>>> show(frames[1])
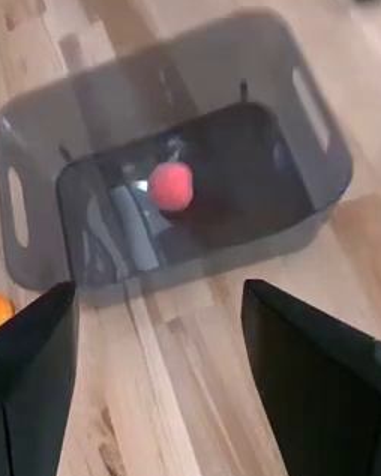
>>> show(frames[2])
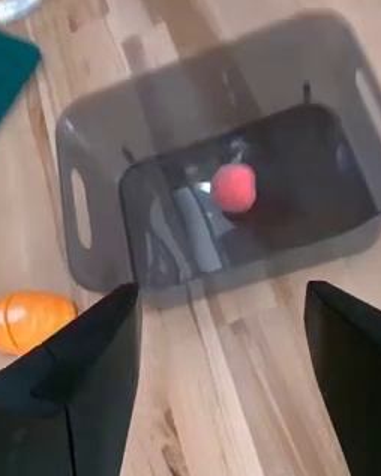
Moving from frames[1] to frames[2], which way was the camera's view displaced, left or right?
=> left
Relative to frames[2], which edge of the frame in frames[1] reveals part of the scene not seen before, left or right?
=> right
